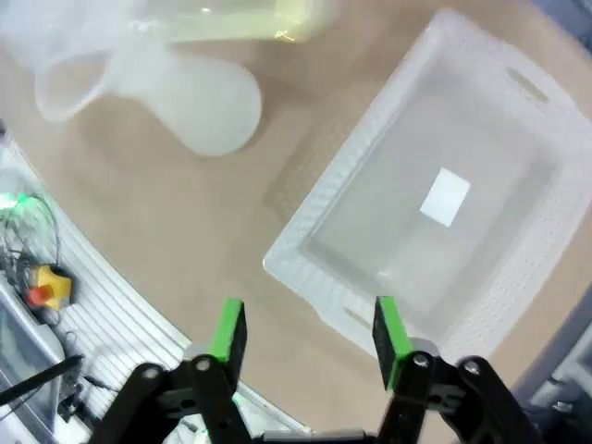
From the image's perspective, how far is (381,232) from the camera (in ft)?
1.089

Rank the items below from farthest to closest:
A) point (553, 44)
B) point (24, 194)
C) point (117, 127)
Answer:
point (24, 194), point (117, 127), point (553, 44)

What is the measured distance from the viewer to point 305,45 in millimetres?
333

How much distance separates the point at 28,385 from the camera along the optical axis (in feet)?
1.356

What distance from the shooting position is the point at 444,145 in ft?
1.026

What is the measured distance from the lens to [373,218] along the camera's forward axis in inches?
13.10

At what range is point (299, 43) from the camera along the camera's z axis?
1.096ft

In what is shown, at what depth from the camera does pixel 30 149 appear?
0.441 m

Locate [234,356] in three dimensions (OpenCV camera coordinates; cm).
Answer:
(-2.3, 4.6, 11.4)

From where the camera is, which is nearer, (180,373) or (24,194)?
(180,373)

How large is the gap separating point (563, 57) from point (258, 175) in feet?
1.298

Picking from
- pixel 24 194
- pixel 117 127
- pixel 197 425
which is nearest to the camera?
pixel 117 127

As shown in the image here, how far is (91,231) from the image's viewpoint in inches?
16.34

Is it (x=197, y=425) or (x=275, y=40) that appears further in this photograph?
(x=197, y=425)

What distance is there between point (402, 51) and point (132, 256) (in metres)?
0.407

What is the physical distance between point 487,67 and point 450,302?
0.791ft

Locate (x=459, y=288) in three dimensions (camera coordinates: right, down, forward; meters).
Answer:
(0.165, 0.061, 0.317)

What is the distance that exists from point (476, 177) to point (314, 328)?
23.4 cm

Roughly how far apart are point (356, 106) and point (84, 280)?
62.5 cm

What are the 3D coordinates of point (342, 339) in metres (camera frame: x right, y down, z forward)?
(0.047, 0.119, 0.347)

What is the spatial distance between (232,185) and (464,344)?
30.2 cm

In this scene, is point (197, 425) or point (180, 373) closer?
point (180, 373)

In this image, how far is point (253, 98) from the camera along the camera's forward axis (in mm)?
347
